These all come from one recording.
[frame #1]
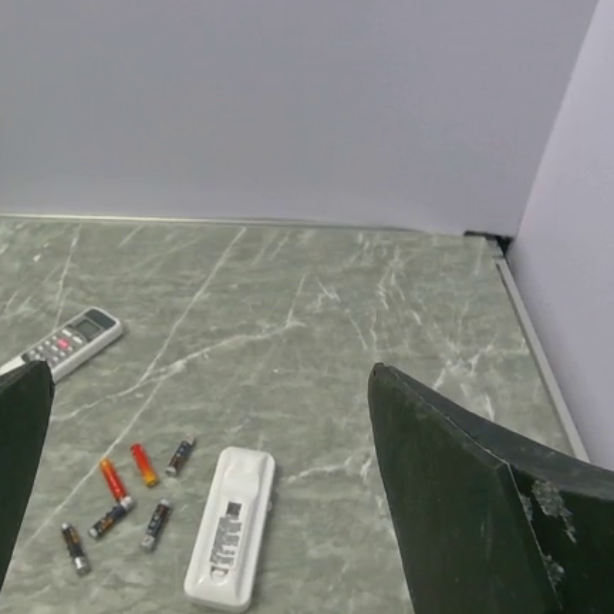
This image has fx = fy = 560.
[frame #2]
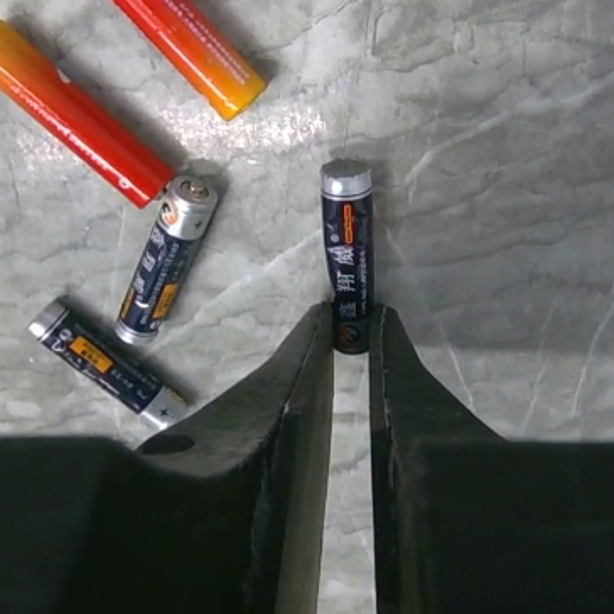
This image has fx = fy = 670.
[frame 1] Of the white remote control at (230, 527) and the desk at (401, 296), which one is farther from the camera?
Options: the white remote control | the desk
the desk
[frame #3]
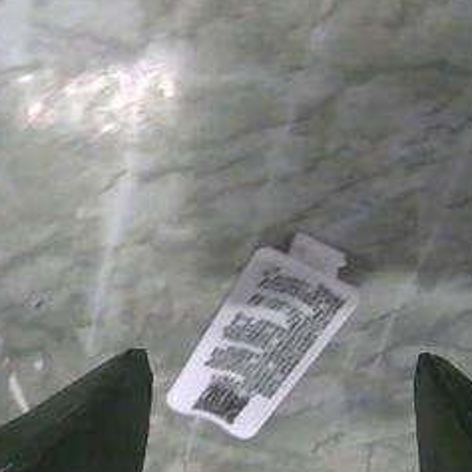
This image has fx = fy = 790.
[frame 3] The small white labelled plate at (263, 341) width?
2.5 cm
